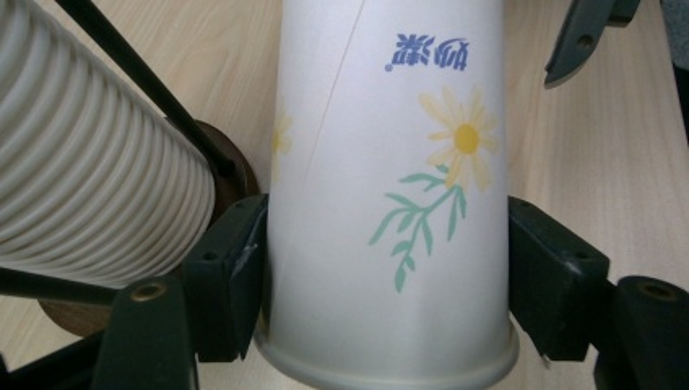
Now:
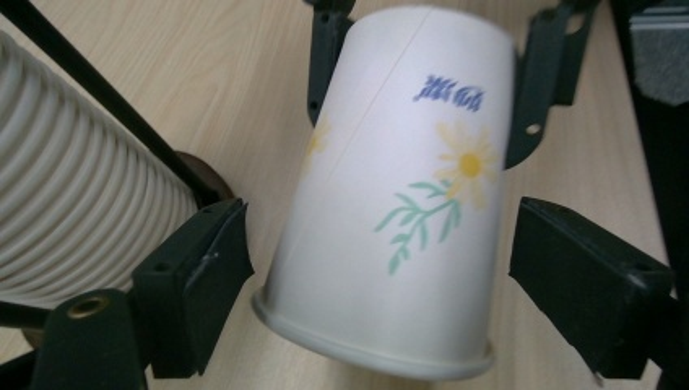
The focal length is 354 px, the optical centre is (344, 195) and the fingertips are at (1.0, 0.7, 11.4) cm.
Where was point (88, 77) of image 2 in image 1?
[102, 31]
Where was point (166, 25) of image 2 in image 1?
out of view
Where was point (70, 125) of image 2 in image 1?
[83, 86]
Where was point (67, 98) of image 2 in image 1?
[78, 54]
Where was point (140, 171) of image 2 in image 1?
[156, 139]
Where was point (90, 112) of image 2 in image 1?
[103, 72]
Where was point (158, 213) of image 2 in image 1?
[175, 184]
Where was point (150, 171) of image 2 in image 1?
[166, 139]
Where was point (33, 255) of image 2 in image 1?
[52, 223]
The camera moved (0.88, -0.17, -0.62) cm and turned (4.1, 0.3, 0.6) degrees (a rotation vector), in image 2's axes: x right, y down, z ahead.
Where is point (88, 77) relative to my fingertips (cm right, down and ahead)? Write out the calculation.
Same point in image 1: (102, 31)
Lens distortion: small
Corrected for the turn = (102, 31) rotated by (-4.1, -0.3, -0.6) degrees = (105, 63)
Disparity in x = 105 - 88 = 17 px
Pixels from centre = 105 - 344 = -239 px
Depth = (focal length * move right - pixels from centre * move ahead) / disparity = (354 * 0.88 - (-239) * (-0.62)) / 17 = (311.52 - 148.18) / 17 = 163.34 / 17 = 9.6 cm
Right of the camera = (x - centre x) * depth / focal length = (88 - 344) * 9.6 / 354 = -6.9 cm
Down from the camera = (y - centre y) * depth / focal length = (77 - 195) * 9.6 / 354 = -3.2 cm
From the fingertips = (right, down, depth) - fingertips = (-6.9, -3.2, 9.6) - (1.0, 0.7, 11.4) = (-7.9, -3.9, -1.8) cm
Would closing now pinch that exact spot? no
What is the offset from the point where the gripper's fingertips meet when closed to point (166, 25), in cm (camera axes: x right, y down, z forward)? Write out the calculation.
Same point in image 1: out of view, so can't triangulate
Depth ≈ 26.7 cm
Right of the camera ≈ -13.6 cm
Down from the camera ≈ -13.0 cm
From the fingertips = (right, down, depth) - fingertips = (-13.6, -13.0, 26.7) - (1.0, 0.7, 11.4) = (-14.6, -13.7, 15.3) cm
Would closing now pinch that exact spot? no
